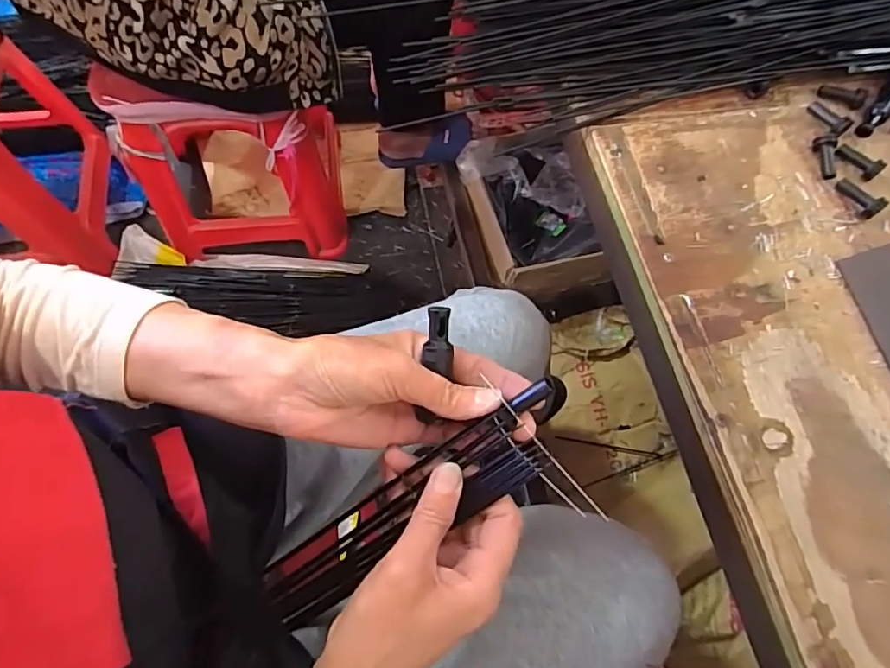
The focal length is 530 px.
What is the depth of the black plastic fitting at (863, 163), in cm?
45.9
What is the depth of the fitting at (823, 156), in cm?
45.6
